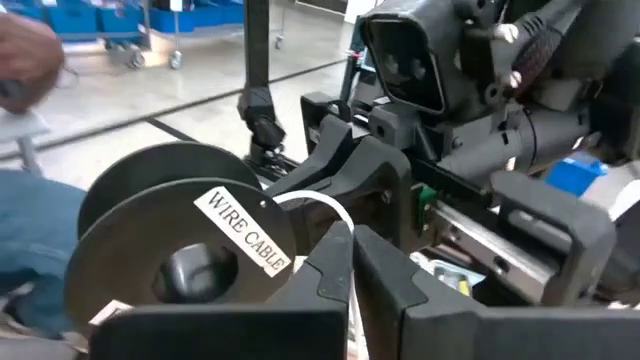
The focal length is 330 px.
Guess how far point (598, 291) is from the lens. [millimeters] 447mm.
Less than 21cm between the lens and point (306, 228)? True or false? True.
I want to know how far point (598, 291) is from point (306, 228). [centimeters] 52.0cm.
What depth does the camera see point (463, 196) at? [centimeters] 12.4cm.
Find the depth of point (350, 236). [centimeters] 9.4cm.
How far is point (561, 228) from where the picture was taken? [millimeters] 84mm.
